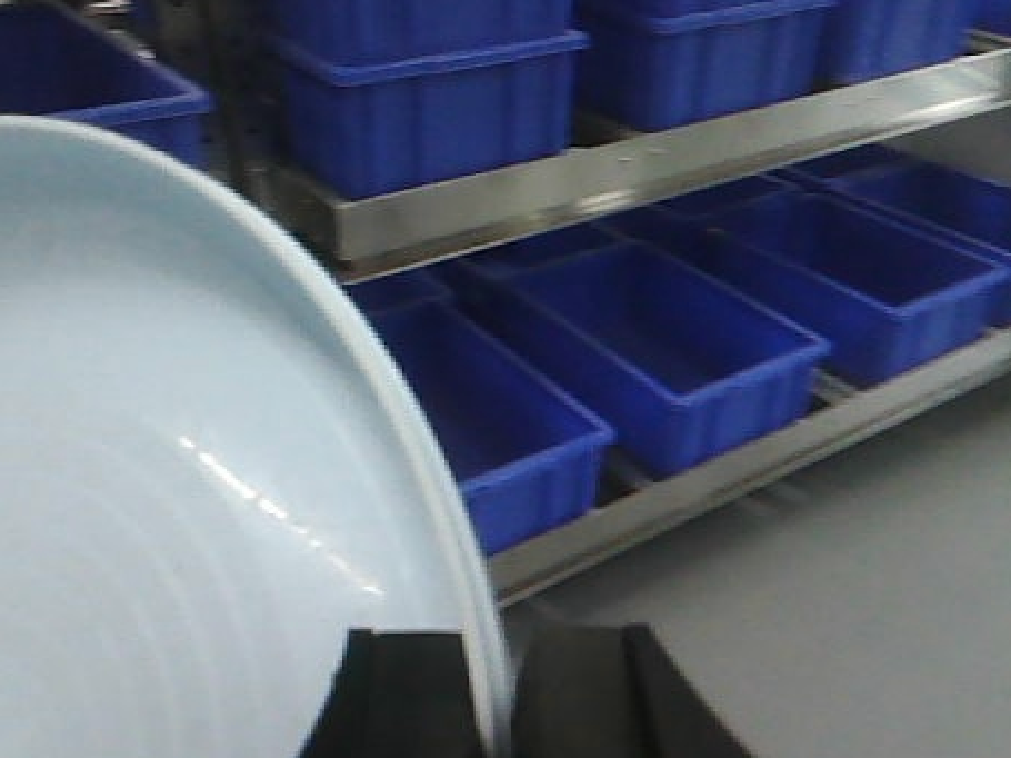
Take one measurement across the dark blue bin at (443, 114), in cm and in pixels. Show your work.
Physical size ≈ 36.3 cm
Edge pixels: (288, 121), (570, 110)
Size in pixels = √((570 − 288)² + (121 − 110)²) = 282 px
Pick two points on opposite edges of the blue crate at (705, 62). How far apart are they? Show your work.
Physical size ≈ 15.0 cm
Edge pixels: (703, 14), (709, 116)
Size in pixels = √((709 − 703)² + (116 − 14)²) = 102 px
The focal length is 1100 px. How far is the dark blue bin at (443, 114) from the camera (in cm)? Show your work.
Distance = focal length × physical size / size in pixels = 1100 × 36.3 / 282 = 141.6 cm
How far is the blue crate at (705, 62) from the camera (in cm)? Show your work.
Distance = focal length × physical size / size in pixels = 1100 × 15.0 / 102 = 161.8 cm
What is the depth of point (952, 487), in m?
2.09
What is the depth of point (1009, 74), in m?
2.04
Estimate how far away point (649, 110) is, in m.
1.55
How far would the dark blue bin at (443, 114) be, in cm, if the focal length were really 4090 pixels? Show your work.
Distance = focal length × physical size / size in pixels = 4090 × 36.3 / 282 = 526.5 cm
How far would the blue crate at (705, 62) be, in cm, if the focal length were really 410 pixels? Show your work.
Distance = focal length × physical size / size in pixels = 410 × 15.0 / 102 = 60.3 cm
